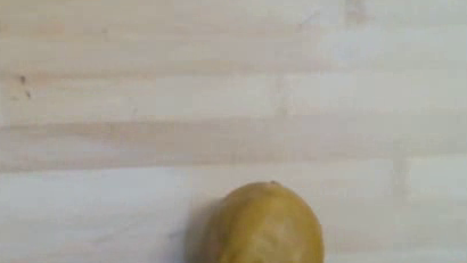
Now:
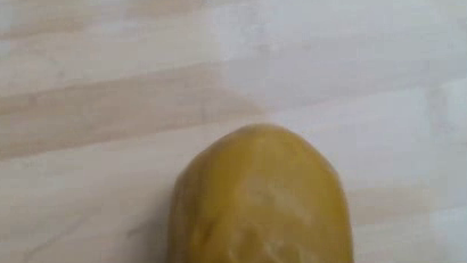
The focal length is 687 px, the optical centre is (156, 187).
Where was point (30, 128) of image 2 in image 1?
[108, 148]
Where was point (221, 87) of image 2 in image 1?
[249, 137]
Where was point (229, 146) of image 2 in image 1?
[253, 200]
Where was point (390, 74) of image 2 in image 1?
[371, 145]
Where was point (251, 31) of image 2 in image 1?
[277, 97]
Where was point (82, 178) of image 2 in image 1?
[141, 191]
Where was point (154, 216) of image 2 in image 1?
[188, 226]
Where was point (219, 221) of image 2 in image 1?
[240, 253]
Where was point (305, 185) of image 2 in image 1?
[299, 235]
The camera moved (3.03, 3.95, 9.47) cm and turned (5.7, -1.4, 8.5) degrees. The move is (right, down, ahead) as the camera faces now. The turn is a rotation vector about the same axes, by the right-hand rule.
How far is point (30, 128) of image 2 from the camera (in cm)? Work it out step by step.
In image 1: (108, 148)
Lens distortion: small
Corrected for the turn = (108, 148) rotated by (-5.7, 1.4, -8.5) degrees = (125, 222)
Disparity in x = 125 − 30 = 95 px
Pixels from centre = 125 − 156 = -31 px
Depth = (focal length × move right − pixels from centre × move ahead) / disparity = (687 × 3.03 − (-31) × 9.47) / 95 = (2081.61 − (-293.57)) / 95 = 2375.18 / 95 = 25.0 cm
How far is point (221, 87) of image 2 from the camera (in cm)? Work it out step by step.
In image 1: (249, 137)
Lens distortion: small
Corrected for the turn = (249, 137) rotated by (-5.7, 1.4, -8.5) degrees = (262, 191)
Disparity in y = 191 − 87 = 104 px
Pixels from centre = 191 − 187 = 4 px
Depth = (focal length × move down − pixels from centre × move ahead) / disparity = (687 × 3.95 − 4 × 9.47) / 104 = (2713.65 − 37.88) / 104 = 2675.77 / 104 = 25.7 cm
